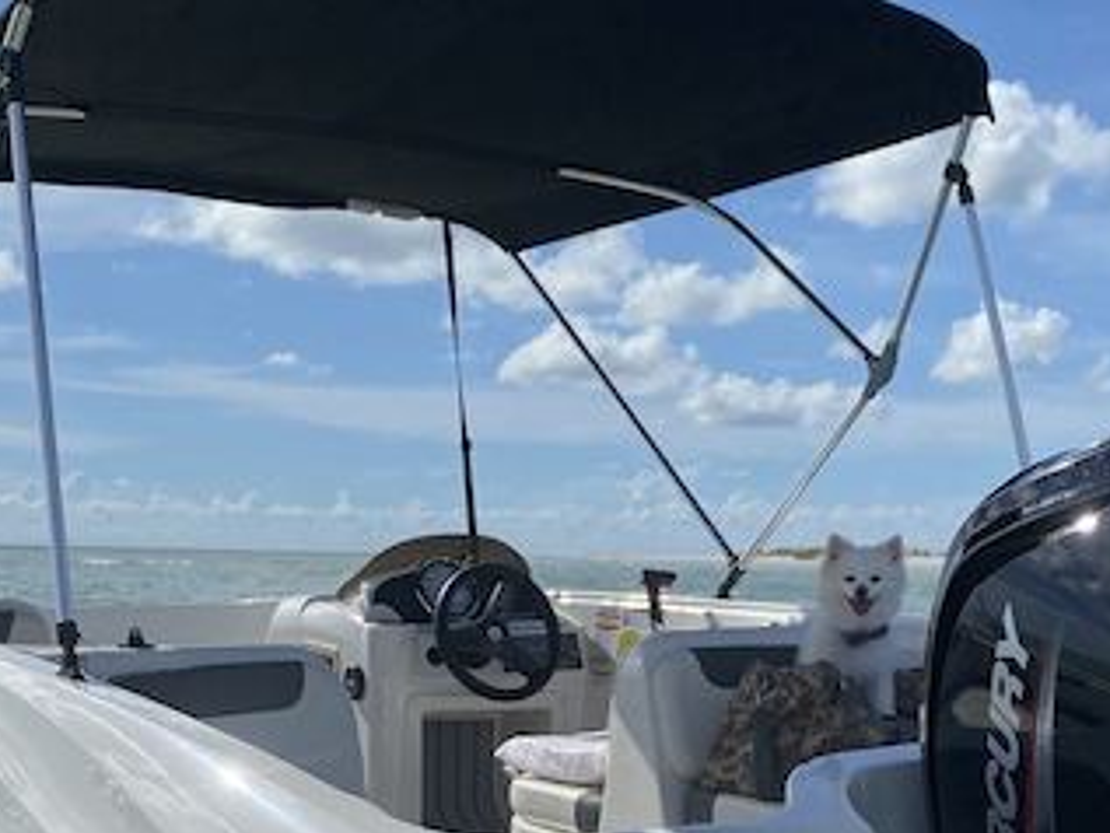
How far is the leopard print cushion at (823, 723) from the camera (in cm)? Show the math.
Opposite edges: (717, 733), (913, 733)
Physical span ~ 34.4 cm
Span in the image = 913 - 717 = 196 px
Focal length ~ 1690 px
Depth = focal length * physical span / span in the image = 1690 * 34.4 / 196 = 296.6 cm
